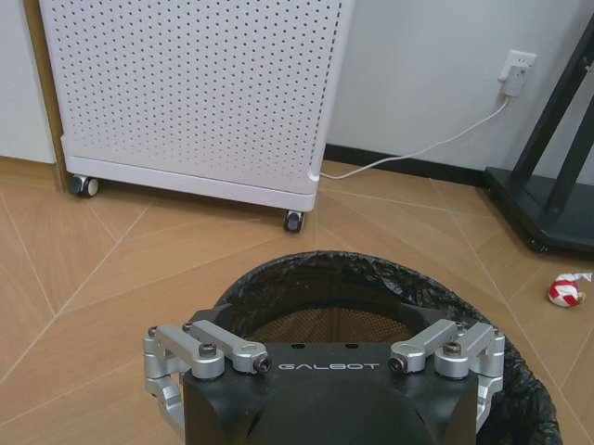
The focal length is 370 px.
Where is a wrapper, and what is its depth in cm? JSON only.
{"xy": [564, 290], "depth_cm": 74.6}
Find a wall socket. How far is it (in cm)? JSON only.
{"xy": [519, 62], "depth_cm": 104.9}
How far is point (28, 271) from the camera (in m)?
0.597
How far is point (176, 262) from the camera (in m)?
0.680
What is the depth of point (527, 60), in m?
1.049
